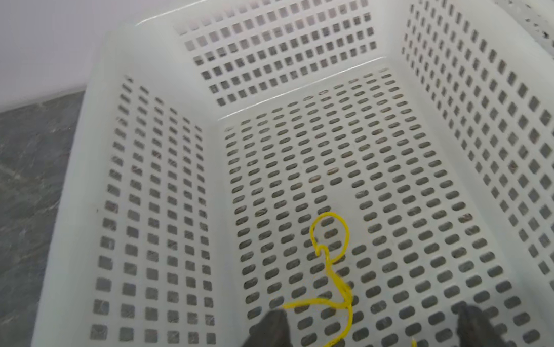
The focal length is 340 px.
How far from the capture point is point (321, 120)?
1.016 feet

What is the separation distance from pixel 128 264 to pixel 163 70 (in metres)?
0.158

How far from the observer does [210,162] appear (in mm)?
322

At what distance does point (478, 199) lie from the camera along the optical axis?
223mm

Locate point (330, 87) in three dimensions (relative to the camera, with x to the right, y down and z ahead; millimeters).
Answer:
(53, -78, 327)

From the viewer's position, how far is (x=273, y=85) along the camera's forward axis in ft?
1.106

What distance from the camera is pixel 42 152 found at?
425 mm

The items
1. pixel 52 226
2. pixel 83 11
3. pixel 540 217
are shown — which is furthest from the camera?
pixel 83 11

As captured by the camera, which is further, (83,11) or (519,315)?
(83,11)

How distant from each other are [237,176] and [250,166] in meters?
0.014

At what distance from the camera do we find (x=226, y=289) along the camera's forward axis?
262 mm

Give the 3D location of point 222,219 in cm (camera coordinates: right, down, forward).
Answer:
(-3.8, 3.2, 29.4)

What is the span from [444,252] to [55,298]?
206 millimetres

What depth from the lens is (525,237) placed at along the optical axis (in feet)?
0.615

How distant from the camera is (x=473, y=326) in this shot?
3.10 inches

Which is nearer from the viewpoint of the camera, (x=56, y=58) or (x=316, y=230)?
(x=316, y=230)

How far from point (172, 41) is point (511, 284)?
1.002 ft

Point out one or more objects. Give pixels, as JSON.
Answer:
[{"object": "short yellow cable", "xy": [346, 295]}]
